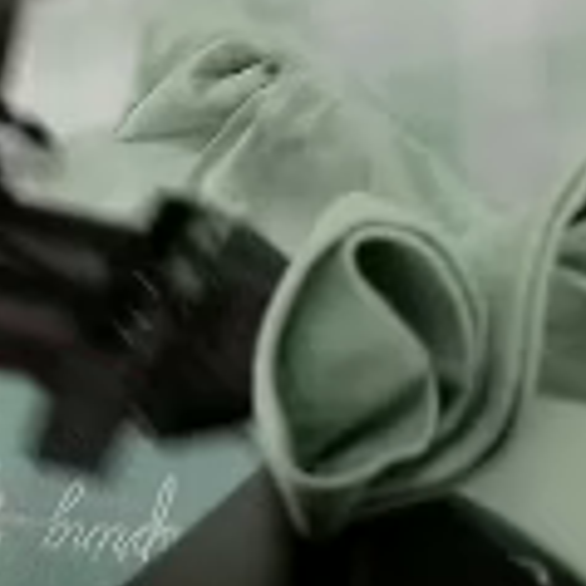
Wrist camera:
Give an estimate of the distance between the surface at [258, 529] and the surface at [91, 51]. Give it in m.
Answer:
0.512m
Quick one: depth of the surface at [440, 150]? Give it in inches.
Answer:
19.3in
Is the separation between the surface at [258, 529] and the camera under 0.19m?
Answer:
yes
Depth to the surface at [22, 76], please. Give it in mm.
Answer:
655mm
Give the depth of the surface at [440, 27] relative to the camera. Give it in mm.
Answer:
495mm
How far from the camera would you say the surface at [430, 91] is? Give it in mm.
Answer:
495mm
